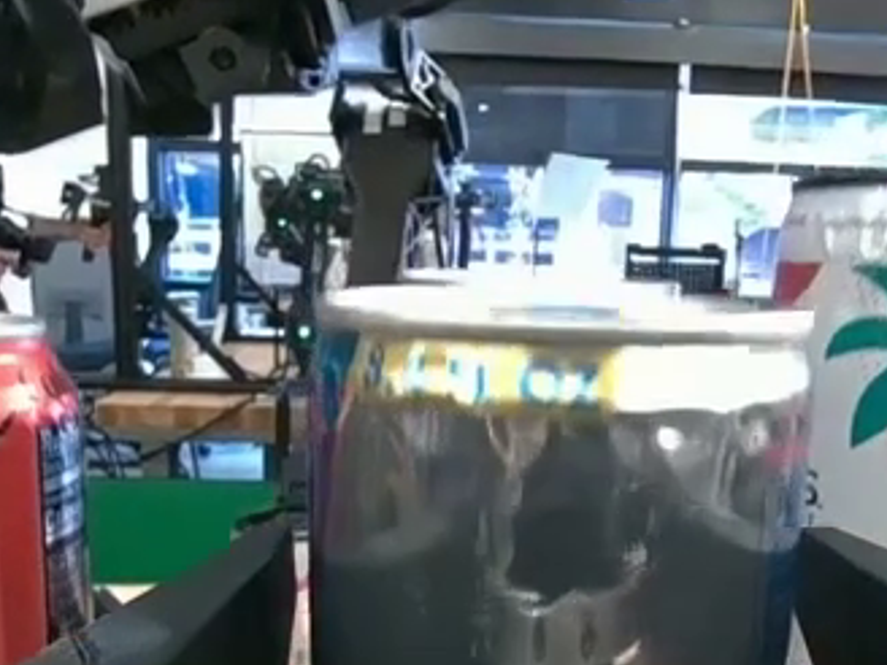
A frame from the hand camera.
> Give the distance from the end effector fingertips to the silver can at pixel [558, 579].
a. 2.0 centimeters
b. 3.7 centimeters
b.
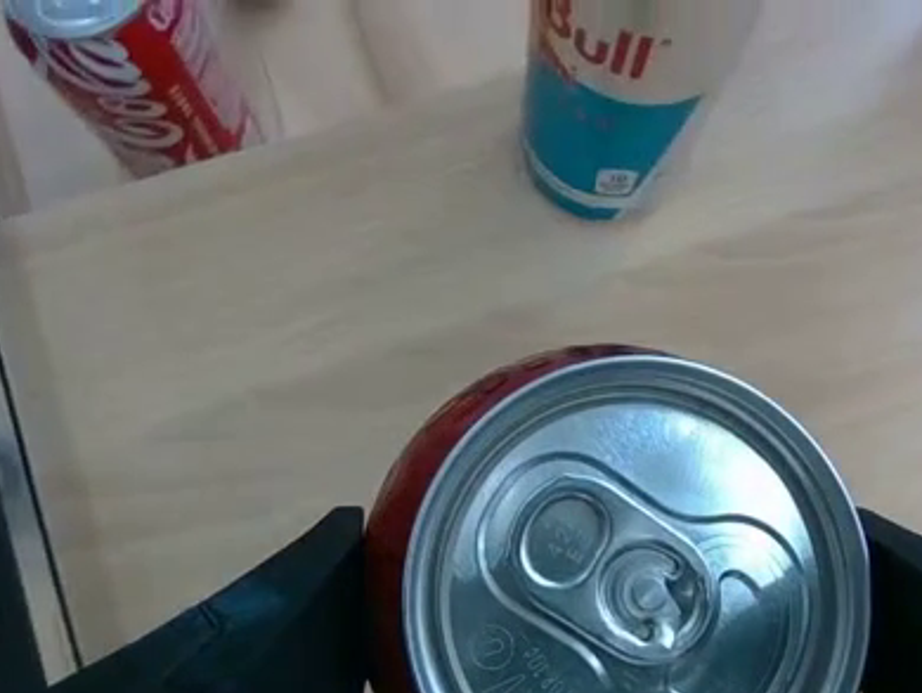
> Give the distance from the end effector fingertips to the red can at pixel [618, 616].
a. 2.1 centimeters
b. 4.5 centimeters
a.
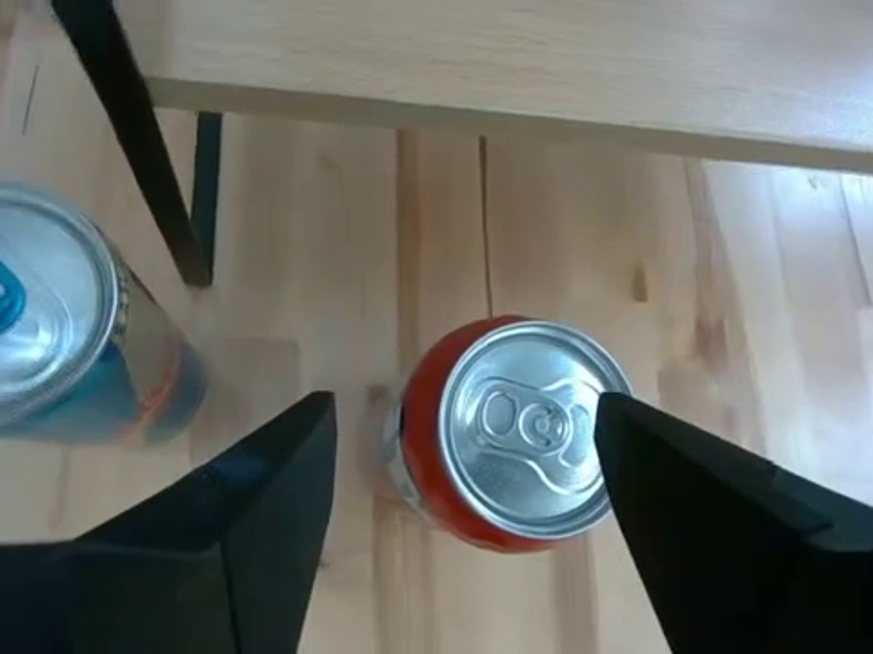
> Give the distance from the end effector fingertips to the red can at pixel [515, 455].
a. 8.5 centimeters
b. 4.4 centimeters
b.
